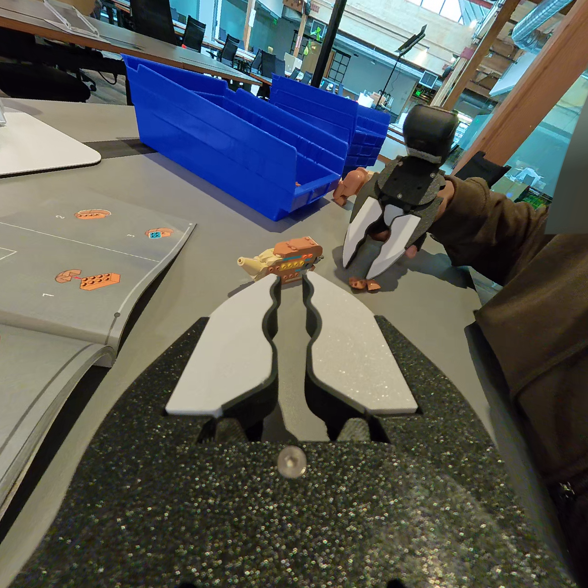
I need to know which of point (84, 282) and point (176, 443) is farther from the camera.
My answer is point (84, 282).
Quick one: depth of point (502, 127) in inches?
Estimated at 49.7 inches.
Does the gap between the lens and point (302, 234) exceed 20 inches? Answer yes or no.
no
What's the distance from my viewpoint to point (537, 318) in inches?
Roughly 9.8 inches from the viewpoint.
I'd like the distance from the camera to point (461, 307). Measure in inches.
That's 14.4 inches.
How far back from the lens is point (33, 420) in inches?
It's about 4.0 inches away.
